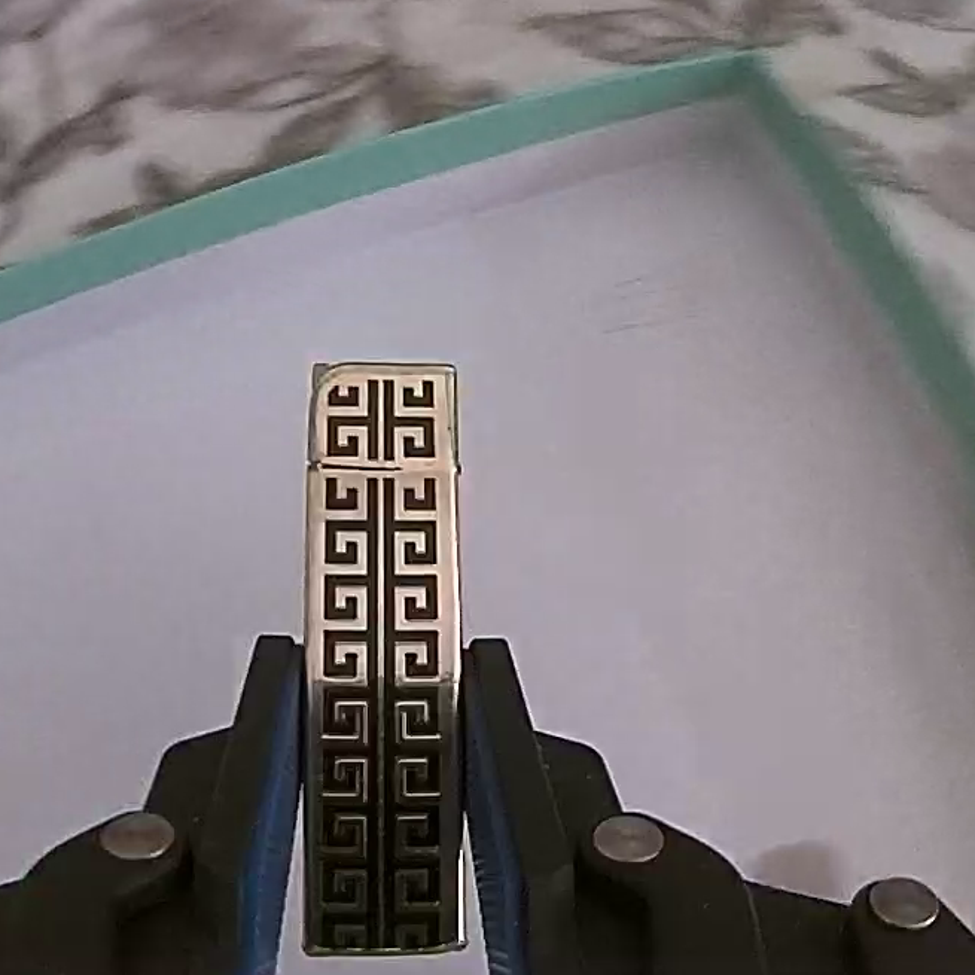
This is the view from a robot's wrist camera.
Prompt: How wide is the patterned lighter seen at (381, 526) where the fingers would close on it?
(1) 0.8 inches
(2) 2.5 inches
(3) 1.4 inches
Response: (1)

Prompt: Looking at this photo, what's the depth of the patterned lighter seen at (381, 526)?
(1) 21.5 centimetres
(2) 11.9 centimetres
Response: (2)

